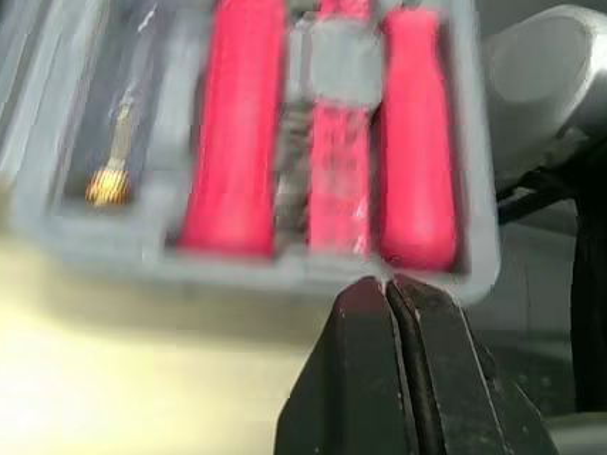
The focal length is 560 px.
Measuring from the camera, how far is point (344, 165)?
5.89 inches

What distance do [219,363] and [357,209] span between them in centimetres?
5.2

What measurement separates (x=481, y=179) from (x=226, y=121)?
0.241 feet

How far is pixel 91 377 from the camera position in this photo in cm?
12.8

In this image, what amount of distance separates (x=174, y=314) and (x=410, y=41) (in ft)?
0.35

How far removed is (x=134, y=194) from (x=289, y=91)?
0.165 feet

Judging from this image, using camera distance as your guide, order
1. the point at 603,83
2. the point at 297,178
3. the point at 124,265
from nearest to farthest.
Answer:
the point at 124,265 < the point at 297,178 < the point at 603,83

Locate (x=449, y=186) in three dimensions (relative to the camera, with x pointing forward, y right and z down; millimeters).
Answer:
(153, 41, -11)

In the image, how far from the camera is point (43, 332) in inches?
5.11

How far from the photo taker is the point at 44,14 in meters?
0.15

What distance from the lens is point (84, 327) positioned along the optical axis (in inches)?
5.20

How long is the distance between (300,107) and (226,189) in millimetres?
36

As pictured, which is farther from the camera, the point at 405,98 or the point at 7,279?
the point at 405,98

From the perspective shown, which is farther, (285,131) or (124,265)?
(285,131)

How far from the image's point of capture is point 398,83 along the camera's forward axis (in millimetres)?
163

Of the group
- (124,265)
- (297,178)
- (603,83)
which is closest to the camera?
(124,265)

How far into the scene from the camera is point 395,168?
151 mm

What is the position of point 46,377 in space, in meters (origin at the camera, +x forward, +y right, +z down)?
(0.126, -0.057, 0.033)

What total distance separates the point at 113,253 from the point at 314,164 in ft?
0.18

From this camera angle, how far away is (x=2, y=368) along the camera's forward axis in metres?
0.12

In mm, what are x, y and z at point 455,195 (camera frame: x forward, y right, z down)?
(153, 42, -9)

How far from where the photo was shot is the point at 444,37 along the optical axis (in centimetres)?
17.8
